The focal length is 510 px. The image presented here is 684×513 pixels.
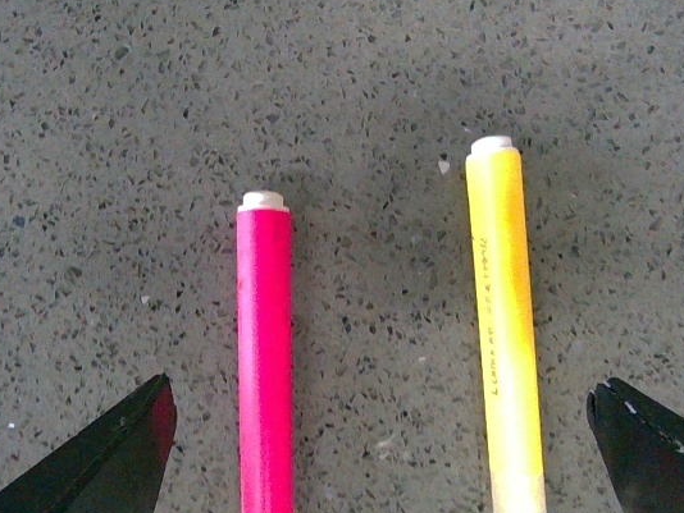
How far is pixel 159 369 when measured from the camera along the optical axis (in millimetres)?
153

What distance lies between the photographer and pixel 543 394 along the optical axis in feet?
0.49

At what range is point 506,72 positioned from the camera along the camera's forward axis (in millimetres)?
153

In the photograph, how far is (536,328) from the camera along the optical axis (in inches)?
5.87

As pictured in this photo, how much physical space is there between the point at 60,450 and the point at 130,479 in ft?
0.04

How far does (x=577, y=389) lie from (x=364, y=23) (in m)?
0.13

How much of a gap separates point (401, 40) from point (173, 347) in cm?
11.5

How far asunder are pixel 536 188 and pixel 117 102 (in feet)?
0.42

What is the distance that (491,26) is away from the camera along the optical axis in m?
0.15

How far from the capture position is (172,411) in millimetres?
99

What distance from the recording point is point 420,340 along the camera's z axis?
0.15 m

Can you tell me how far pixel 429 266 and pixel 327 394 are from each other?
1.92 inches

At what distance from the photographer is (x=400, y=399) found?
150 mm

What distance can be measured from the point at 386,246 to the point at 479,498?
80mm

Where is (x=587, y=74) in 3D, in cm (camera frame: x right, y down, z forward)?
(7.2, -5.3, 15.3)

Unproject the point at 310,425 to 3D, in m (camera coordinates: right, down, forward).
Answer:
(-0.009, 0.051, 0.151)

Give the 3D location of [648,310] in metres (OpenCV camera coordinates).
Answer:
(0.089, 0.016, 0.149)

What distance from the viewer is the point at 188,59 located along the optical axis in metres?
0.16
